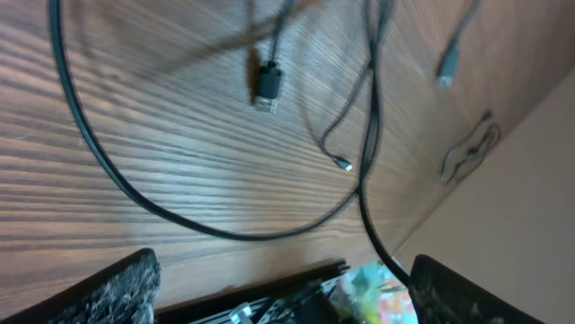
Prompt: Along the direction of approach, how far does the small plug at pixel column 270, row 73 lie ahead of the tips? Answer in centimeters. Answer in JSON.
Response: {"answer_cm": 9.9}

